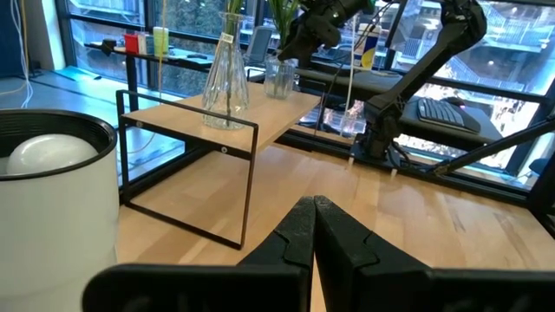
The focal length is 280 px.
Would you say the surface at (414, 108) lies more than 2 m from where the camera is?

no

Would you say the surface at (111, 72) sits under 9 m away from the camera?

yes

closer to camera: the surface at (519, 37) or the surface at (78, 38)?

Looks like the surface at (519, 37).

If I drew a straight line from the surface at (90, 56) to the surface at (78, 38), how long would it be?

About 0.26 m, straight-line.

